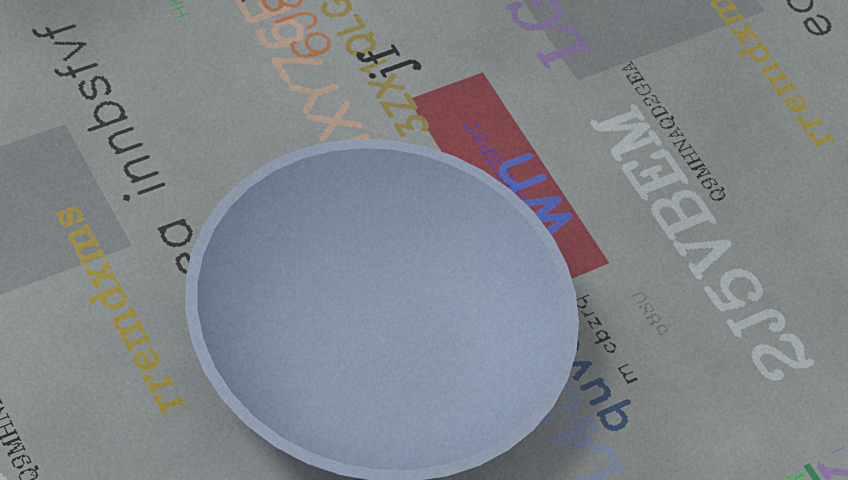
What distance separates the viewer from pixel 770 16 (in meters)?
0.625

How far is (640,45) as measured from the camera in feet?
2.007

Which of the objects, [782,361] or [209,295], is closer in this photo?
[209,295]

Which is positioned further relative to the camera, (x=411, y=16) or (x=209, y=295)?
(x=411, y=16)

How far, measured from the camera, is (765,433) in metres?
0.548

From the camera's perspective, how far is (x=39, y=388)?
0.523 m

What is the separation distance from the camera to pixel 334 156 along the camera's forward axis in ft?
1.786

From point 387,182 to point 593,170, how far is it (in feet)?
0.217

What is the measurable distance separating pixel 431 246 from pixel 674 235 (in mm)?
71

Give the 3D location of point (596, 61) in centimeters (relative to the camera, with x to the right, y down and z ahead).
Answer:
(5.0, -5.1, 60.6)

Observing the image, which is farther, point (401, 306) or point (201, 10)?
point (201, 10)

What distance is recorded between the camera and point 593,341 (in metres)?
0.555

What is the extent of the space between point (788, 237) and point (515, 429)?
0.388 ft

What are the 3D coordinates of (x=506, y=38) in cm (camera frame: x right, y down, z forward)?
(2.4, -5.8, 60.5)

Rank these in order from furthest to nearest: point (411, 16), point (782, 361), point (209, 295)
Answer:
1. point (411, 16)
2. point (782, 361)
3. point (209, 295)

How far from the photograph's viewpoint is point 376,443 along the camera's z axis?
0.523 meters

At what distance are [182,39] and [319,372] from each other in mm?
113

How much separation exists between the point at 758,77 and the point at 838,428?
0.114 m

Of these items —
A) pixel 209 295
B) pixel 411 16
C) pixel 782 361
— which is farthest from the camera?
pixel 411 16

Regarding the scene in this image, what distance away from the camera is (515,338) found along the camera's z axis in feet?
1.769

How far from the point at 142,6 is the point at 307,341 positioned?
11.7 cm

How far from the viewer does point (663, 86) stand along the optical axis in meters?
0.605

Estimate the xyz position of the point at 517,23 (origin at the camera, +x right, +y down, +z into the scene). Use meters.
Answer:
(0.027, -0.063, 0.609)
